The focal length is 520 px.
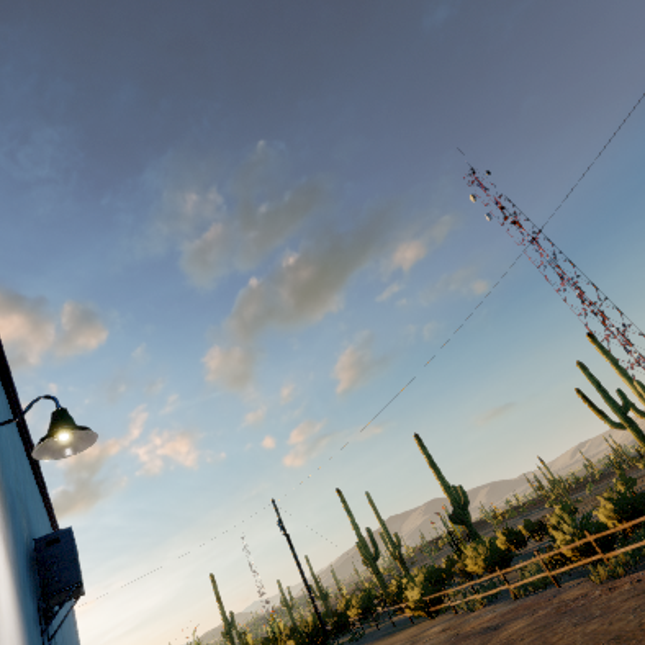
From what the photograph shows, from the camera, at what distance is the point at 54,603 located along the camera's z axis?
18.2 feet

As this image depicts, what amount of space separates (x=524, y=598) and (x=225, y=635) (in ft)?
205

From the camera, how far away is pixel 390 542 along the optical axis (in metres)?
54.7

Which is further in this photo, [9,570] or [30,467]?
[30,467]

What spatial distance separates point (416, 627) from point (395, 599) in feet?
39.5

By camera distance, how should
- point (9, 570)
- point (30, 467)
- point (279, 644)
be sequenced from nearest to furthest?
point (9, 570), point (30, 467), point (279, 644)

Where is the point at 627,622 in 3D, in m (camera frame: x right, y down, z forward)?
(4.24, 4.19, 8.74)

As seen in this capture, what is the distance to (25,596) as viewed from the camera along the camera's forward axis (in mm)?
4265

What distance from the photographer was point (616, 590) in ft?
40.9

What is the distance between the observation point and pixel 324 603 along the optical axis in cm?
8253

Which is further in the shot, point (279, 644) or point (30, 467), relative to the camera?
point (279, 644)

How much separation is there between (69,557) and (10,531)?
1.45 metres

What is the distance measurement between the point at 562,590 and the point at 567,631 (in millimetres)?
7332

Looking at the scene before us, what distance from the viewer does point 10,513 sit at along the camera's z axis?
4233 mm

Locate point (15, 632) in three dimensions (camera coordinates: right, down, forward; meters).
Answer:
(-2.05, 2.01, 3.46)

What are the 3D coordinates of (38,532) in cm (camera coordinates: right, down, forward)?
(-367, 264, 660)

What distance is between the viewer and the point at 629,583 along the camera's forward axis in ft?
40.1

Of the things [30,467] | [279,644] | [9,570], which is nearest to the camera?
[9,570]

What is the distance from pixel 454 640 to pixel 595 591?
4.01m

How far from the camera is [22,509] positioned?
5.15 m

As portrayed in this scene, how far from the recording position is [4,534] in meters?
3.68

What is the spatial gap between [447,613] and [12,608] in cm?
2535
